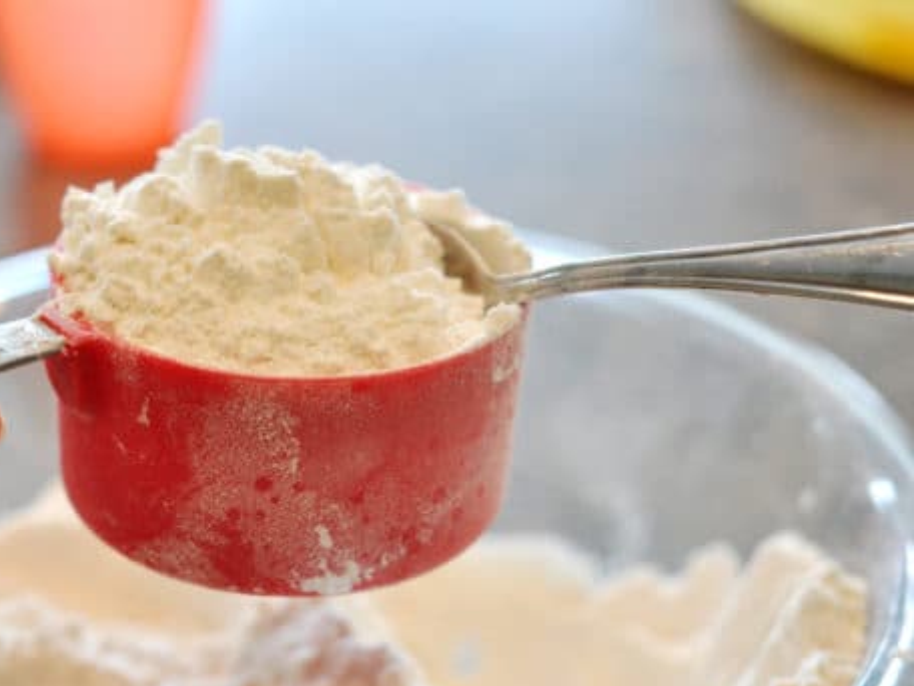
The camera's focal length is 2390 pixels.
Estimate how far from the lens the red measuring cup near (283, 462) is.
41.6cm
